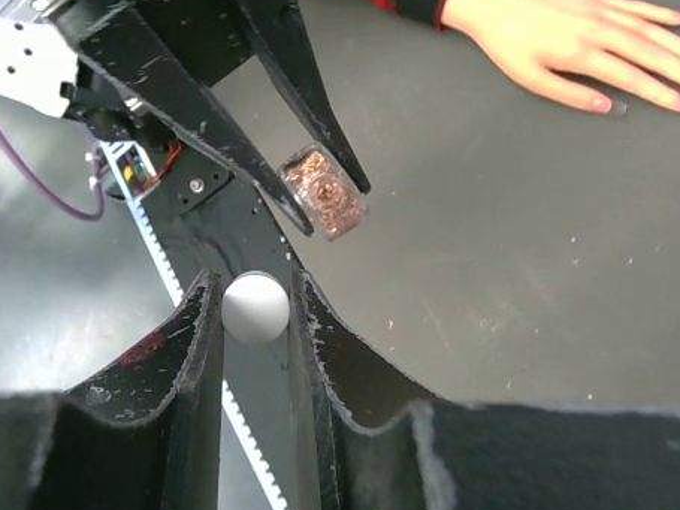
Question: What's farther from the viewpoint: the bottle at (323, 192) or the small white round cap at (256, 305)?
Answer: bottle

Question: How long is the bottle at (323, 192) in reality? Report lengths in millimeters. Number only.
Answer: 34

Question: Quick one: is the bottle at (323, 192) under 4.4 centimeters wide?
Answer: Yes.

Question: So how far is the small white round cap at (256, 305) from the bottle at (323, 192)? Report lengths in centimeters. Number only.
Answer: 8.8

